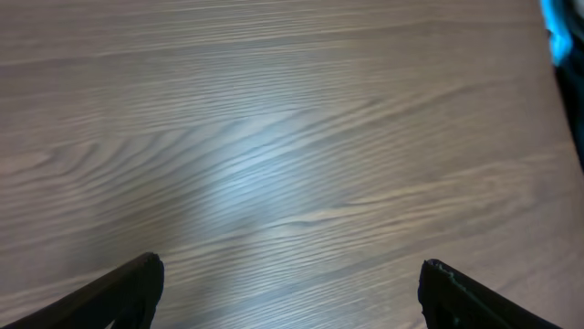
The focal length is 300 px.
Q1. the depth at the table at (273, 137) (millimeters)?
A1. 342 millimeters

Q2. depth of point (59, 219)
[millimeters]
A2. 277 millimeters

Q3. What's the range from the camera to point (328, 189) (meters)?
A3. 0.353 meters

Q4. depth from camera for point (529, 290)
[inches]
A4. 16.6 inches

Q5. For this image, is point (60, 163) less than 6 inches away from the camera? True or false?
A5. false

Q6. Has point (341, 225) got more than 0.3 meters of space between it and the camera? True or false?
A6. true

